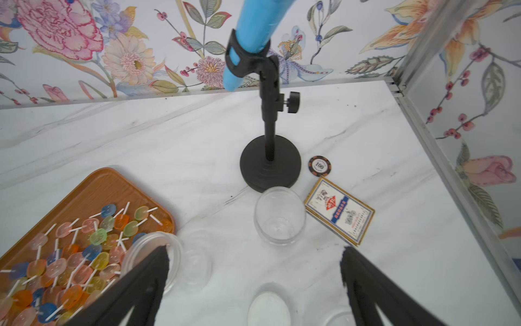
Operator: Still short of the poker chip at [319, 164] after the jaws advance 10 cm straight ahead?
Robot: Yes
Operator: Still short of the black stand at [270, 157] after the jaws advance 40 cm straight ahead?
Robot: No
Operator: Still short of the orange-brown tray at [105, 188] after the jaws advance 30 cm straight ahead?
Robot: No
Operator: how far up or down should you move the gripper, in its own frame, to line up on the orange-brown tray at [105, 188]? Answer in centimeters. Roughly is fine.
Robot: Down 11 cm
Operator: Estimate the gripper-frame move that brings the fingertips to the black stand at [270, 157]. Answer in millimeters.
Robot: Right 25 mm, then down 53 mm, then forward 216 mm
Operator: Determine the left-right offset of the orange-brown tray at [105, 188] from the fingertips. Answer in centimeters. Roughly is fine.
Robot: Left 28 cm
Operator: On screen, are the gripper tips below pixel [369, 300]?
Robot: No
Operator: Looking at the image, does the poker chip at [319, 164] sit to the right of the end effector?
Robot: Yes
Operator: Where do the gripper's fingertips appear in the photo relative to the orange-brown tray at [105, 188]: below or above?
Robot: Below
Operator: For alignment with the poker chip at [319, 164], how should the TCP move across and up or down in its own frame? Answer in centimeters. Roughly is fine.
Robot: Right 11 cm, then down 7 cm
